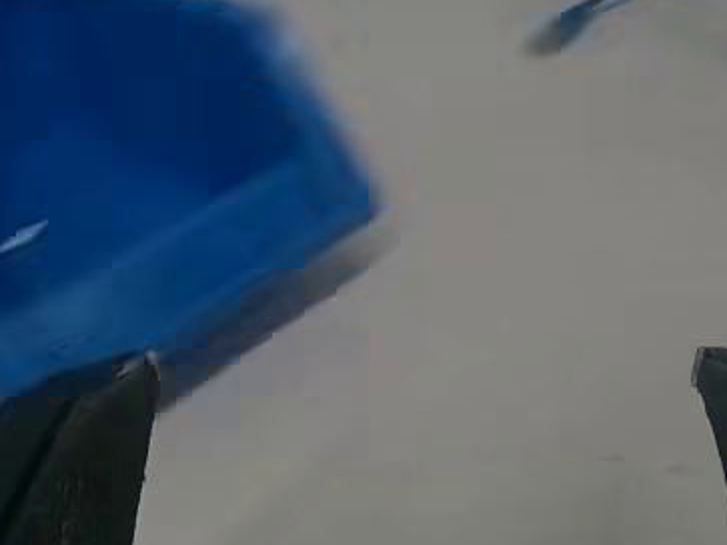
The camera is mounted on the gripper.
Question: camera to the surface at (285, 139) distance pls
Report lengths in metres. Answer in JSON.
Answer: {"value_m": 0.256}

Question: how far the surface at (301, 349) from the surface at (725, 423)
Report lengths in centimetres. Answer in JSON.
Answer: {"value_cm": 15.2}

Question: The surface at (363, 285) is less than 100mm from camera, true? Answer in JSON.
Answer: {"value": false}

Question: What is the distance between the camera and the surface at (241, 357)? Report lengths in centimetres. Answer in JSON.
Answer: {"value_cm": 23.1}

